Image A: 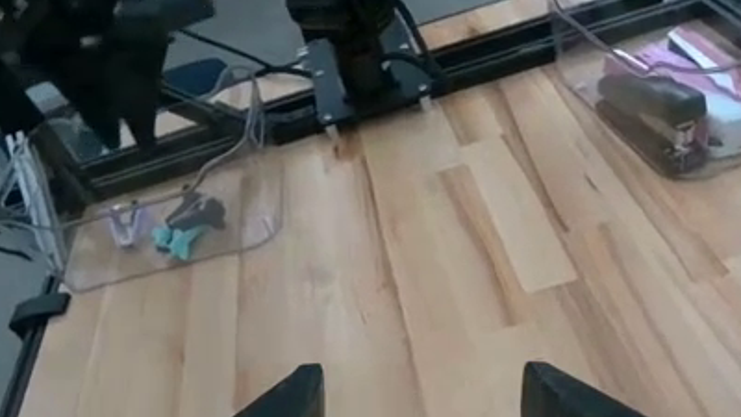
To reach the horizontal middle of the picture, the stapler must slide left.
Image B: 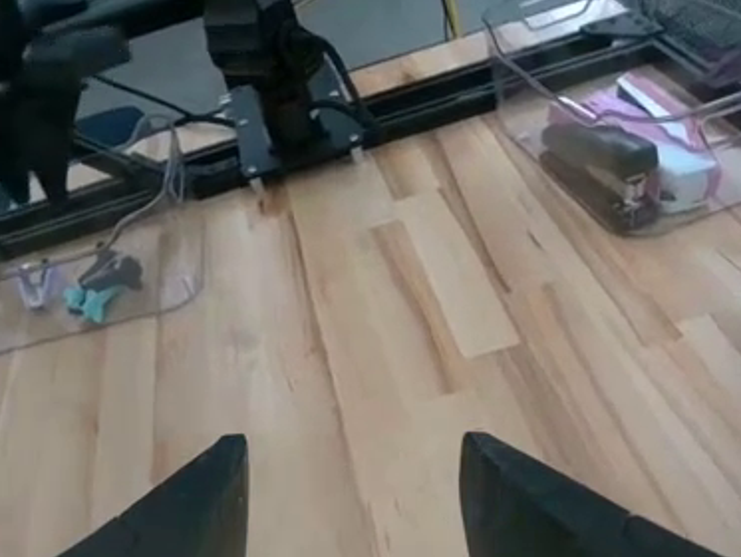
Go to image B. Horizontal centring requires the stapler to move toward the left.
